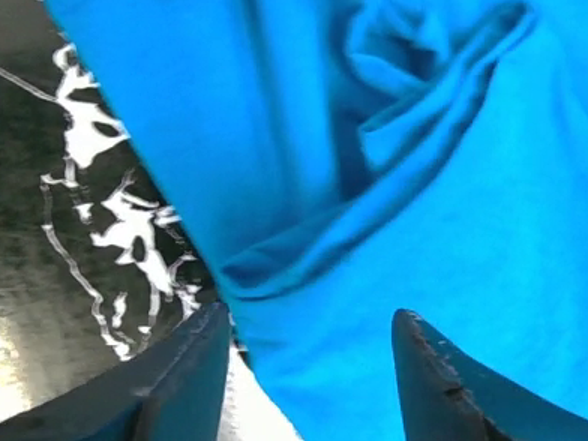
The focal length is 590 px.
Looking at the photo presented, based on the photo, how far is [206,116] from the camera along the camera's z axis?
201mm

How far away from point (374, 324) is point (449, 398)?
0.350 feet

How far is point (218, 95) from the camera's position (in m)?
0.200

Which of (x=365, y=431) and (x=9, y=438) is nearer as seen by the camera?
(x=9, y=438)

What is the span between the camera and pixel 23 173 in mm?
199

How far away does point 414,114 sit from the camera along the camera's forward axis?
199mm

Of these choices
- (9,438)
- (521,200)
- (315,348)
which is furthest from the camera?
(521,200)

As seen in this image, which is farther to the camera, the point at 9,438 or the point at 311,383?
the point at 311,383

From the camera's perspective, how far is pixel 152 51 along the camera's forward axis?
194 mm

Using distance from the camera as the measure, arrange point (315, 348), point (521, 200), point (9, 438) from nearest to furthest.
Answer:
point (9, 438), point (315, 348), point (521, 200)

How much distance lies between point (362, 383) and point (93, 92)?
5.29 inches

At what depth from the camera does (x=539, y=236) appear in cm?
21.4

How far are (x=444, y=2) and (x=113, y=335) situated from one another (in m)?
0.173

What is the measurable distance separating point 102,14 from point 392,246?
11.8 cm

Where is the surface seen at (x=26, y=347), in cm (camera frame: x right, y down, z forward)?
(-9.2, 4.4, 20.2)

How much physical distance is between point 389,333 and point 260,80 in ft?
0.317

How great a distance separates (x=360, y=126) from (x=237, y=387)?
0.107 metres

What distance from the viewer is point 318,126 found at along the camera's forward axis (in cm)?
19.7

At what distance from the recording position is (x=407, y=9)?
21.0cm

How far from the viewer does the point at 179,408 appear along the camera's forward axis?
96 millimetres

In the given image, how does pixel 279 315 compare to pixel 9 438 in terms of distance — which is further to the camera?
pixel 279 315

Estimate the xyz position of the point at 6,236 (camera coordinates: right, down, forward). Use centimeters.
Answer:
(-9.6, 0.5, 19.9)

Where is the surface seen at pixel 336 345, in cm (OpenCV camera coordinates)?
(1.4, 4.1, 18.9)
